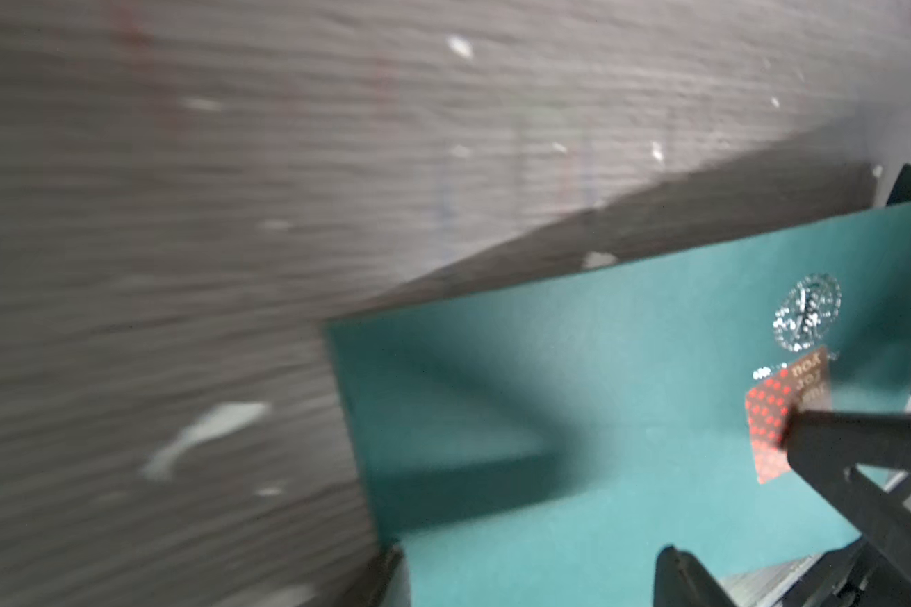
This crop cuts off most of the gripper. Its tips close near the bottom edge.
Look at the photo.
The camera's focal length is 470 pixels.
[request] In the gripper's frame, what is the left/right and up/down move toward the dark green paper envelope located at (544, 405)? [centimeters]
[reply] Aligning the claw with the dark green paper envelope located at (544, 405) in the gripper frame takes 0.5 cm right and 3.0 cm up.
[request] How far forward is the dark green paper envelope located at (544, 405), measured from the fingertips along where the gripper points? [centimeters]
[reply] 1.6 cm.
